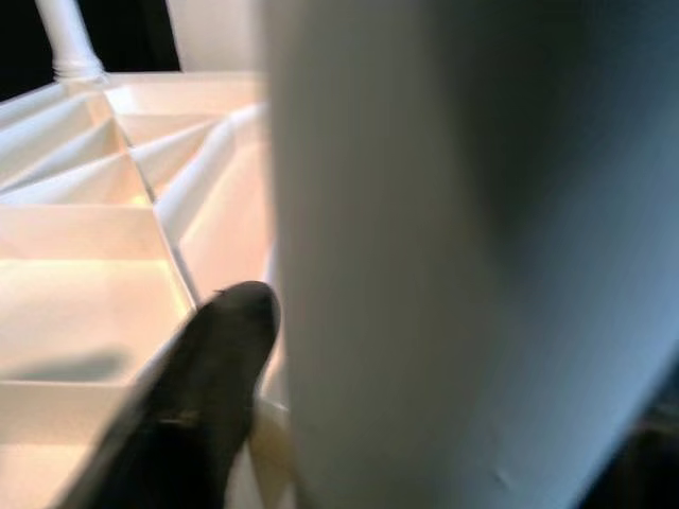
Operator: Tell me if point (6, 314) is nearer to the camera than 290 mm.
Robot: yes
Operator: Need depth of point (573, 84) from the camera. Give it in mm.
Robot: 34 mm
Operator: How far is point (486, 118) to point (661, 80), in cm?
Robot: 1.5 cm
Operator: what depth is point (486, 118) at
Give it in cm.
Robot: 3.6 cm
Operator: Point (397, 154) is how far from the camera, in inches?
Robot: 1.6 in
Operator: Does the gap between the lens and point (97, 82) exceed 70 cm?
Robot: no
